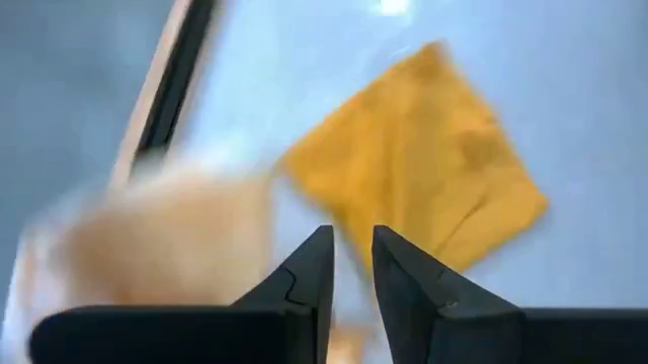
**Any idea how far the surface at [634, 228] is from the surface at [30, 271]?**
about 23.3 in

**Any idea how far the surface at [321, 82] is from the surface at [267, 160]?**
about 4.0 in

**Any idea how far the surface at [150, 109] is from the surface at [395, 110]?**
about 9.4 in

